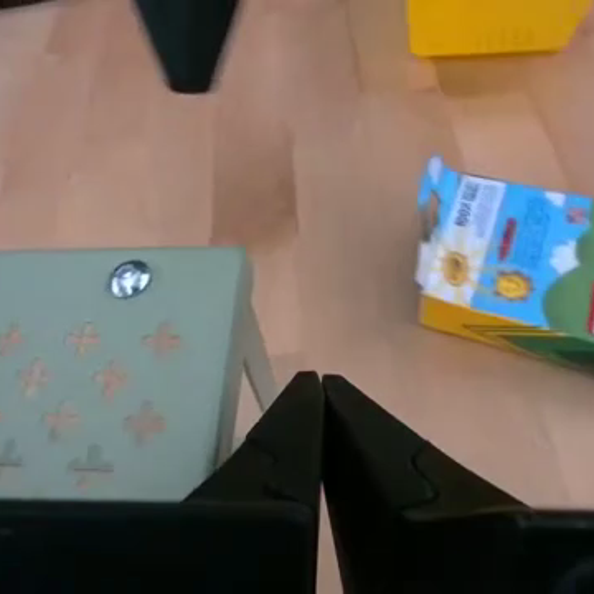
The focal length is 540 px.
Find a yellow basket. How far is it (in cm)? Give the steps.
Position in the image: (459, 27)
Endpoints: (410, 28), (575, 28)
Size in pixels = 575 - 410 = 165 px
Actual size ≈ 9.6 cm
Depth = focal length × actual size / size in pixels = 540 × 9.6 / 165 = 31.4 cm
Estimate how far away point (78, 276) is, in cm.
10.8
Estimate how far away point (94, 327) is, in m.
0.100
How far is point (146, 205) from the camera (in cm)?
31.7
